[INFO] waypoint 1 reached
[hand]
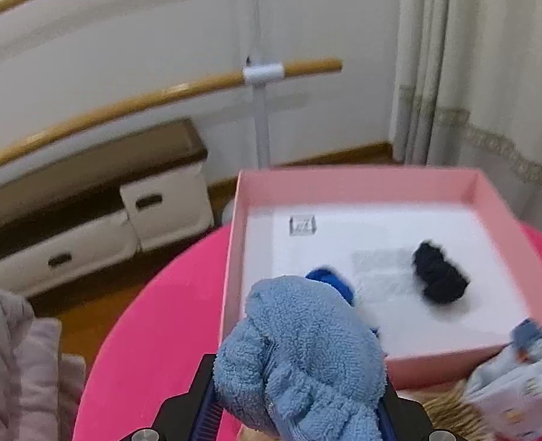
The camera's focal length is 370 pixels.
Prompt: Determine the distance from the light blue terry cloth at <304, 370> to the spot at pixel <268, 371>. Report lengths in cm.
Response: Approx. 1.0 centimetres

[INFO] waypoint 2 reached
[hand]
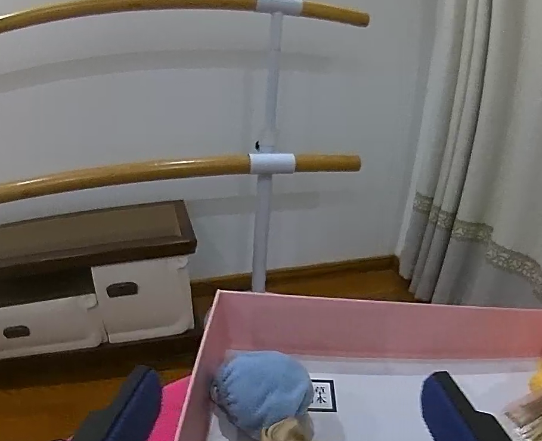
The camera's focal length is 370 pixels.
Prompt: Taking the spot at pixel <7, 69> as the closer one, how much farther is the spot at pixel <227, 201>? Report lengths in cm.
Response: Approx. 43.1 centimetres

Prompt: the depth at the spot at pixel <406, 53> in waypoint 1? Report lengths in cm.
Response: Approx. 144.1 centimetres

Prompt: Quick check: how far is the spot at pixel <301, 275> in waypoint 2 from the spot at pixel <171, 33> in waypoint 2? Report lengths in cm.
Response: Approx. 106.9 centimetres

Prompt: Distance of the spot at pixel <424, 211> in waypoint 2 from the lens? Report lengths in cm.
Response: Approx. 140.6 centimetres

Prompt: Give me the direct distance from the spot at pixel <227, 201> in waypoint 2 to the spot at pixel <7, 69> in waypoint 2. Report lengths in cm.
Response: Approx. 88.8 centimetres

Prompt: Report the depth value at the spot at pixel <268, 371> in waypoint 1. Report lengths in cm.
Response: Approx. 9.1 centimetres

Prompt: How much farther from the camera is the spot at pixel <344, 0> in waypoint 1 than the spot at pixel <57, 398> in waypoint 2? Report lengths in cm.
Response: 44.0 centimetres

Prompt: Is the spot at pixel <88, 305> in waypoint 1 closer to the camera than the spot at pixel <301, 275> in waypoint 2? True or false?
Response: True

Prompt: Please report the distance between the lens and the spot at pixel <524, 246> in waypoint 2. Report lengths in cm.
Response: Approx. 94.1 centimetres

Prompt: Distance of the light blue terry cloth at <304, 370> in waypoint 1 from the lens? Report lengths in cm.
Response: Approx. 8.9 centimetres

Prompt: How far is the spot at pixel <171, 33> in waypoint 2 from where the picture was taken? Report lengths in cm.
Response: Approx. 98.7 centimetres

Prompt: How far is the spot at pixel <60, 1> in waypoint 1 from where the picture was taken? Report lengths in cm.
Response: Approx. 98.3 centimetres

